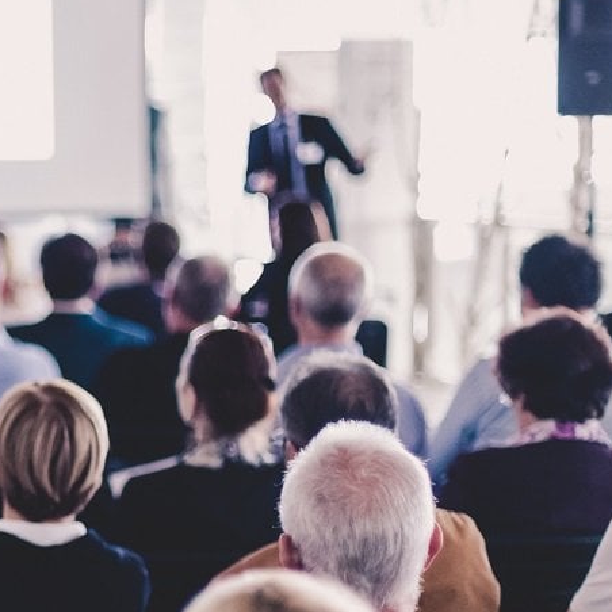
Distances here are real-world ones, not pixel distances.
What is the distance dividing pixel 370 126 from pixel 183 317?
30.2 feet

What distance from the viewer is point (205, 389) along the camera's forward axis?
5494 millimetres

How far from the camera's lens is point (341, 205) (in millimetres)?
18137

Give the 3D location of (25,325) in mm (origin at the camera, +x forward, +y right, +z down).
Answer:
(8524, -973, 68)

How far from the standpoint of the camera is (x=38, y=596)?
160 inches

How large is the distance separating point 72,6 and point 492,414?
384 cm

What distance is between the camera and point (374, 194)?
59.4 feet

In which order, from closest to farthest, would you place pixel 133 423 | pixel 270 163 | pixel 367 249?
pixel 133 423 < pixel 270 163 < pixel 367 249

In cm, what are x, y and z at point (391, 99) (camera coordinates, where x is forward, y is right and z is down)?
(1697, 59, -142)

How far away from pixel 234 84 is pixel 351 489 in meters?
16.6

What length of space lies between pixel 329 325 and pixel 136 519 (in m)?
2.29

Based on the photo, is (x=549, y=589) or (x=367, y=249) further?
(x=367, y=249)

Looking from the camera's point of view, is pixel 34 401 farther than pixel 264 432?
No

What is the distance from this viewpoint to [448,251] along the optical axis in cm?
1782

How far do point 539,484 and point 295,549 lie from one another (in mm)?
2076

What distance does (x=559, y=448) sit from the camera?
5.07 metres

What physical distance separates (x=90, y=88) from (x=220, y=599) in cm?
833

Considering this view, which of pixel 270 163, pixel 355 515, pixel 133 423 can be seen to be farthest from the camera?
pixel 270 163

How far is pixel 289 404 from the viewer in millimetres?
5028

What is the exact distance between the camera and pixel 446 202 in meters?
17.5

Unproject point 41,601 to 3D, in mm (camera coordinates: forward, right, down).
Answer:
(4050, -436, 488)

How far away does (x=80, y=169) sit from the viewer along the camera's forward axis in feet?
33.0

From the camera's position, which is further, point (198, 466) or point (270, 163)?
point (270, 163)
